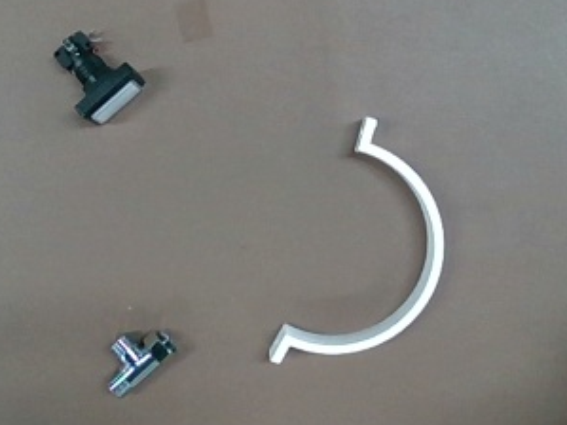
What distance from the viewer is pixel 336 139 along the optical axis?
55.8 cm

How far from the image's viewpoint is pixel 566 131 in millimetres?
563

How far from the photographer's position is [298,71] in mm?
553

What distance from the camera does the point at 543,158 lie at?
0.564m

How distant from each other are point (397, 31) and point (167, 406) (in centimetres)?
33.5

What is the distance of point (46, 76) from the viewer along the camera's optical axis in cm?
54.6

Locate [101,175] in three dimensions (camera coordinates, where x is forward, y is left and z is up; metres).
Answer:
(0.553, 0.139, 0.028)

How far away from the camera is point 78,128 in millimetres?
550

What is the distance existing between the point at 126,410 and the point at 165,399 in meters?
0.033

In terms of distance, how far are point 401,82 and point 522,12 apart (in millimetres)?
101

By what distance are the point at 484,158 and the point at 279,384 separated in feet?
0.758

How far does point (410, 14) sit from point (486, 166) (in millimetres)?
126

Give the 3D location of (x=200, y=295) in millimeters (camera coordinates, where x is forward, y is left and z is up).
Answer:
(563, 65, -63)

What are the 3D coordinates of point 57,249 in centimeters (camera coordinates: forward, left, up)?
(55.6, 17.5, -2.9)

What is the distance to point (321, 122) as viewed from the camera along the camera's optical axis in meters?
0.556

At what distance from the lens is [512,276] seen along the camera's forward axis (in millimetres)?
570

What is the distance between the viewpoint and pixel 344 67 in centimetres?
55.4

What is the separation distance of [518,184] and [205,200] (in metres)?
0.235
